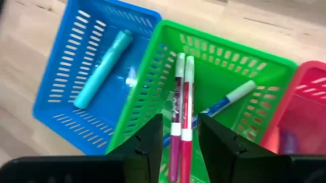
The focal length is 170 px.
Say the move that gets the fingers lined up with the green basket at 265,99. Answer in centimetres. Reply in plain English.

7.1 centimeters to the right and 0.3 centimeters up, roughly.

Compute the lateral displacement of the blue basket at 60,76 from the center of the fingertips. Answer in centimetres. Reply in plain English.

Just about 13.8 centimeters to the left.

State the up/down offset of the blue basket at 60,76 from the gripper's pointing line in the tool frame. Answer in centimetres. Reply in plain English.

The blue basket at 60,76 is 0.4 centimeters up.

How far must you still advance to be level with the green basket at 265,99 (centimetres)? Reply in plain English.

About 2.9 centimeters, forward only.

